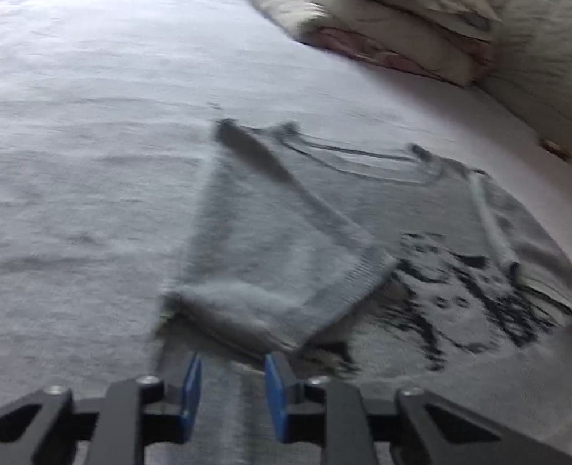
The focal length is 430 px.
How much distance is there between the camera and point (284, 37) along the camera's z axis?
0.813 metres

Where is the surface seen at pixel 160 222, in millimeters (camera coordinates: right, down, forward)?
(-81, -7, 270)

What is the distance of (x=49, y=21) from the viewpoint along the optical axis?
59.7cm

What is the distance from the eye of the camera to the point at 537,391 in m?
0.244

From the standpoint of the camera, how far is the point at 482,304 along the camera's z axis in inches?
11.72

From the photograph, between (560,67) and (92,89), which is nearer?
(92,89)

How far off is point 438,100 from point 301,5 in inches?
13.99

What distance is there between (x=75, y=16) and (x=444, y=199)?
27.38 inches

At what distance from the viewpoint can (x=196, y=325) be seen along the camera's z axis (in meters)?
0.209

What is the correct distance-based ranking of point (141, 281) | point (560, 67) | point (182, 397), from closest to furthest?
point (182, 397)
point (141, 281)
point (560, 67)

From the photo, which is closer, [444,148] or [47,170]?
[47,170]

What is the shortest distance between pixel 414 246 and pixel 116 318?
0.757 feet

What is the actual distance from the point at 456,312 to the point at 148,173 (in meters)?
0.247

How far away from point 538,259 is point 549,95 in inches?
28.26

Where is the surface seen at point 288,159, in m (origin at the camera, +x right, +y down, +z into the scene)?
(0.003, -0.066, 0.382)

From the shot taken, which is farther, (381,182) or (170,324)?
(381,182)

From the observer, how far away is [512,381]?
0.243 m

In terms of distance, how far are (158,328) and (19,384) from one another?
0.241 ft

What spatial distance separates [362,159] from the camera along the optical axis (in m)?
0.433

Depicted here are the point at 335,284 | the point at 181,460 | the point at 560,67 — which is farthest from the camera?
the point at 560,67

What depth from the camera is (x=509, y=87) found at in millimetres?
954

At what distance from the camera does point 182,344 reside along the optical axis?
19.7 cm

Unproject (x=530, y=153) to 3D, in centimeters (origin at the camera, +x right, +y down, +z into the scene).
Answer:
(47.2, -15.6, 71.4)
